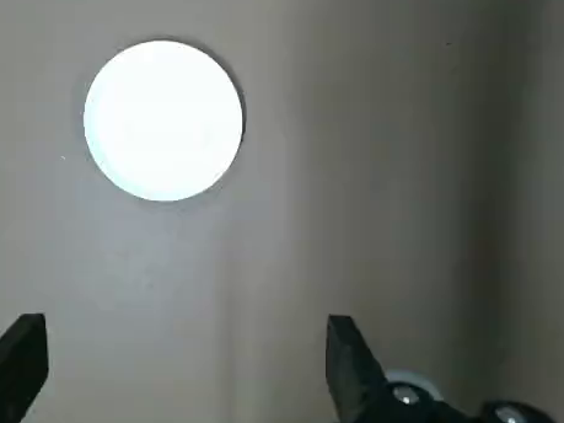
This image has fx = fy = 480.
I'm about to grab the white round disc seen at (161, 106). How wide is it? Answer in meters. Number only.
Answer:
0.186
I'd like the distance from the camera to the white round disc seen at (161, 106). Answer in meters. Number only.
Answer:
0.564
